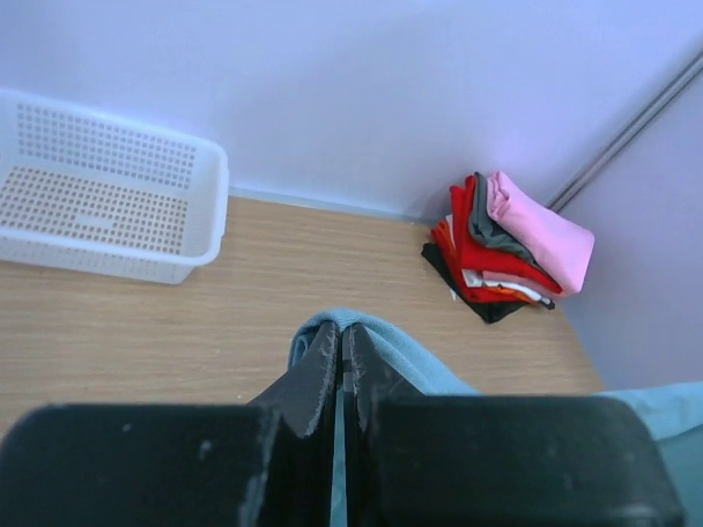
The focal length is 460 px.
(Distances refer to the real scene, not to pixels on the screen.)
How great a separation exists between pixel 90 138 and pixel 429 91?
21.70 inches

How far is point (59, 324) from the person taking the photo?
56.7cm

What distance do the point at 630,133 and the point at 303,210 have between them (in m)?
0.698

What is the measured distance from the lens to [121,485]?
0.030m

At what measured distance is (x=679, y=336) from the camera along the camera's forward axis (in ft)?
2.720

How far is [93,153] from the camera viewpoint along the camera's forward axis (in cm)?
70.7

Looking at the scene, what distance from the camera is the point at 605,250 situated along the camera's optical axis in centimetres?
98.0

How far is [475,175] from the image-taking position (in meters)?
0.935

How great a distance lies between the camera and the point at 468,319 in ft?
2.871

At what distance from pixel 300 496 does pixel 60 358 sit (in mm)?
607

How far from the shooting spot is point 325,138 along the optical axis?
0.814 m

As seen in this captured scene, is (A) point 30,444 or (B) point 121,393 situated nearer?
(A) point 30,444

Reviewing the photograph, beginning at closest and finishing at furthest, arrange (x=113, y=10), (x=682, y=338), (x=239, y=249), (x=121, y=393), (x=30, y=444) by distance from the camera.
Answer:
(x=30, y=444), (x=121, y=393), (x=113, y=10), (x=239, y=249), (x=682, y=338)

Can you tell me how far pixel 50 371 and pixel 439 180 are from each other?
75.5 cm

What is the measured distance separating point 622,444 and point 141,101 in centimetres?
78.8

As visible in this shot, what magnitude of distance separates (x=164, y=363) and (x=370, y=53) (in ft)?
1.792

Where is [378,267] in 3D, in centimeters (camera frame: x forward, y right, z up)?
(86.7, 5.2, -0.8)

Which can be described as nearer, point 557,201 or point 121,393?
point 121,393

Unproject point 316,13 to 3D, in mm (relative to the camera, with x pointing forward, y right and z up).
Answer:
(645, -50, 355)

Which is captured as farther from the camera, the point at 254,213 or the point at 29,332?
the point at 254,213

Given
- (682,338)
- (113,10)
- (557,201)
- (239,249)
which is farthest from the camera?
(557,201)

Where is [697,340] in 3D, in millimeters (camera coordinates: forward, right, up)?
(800, 621, -138)

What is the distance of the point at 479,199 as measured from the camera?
0.887 meters
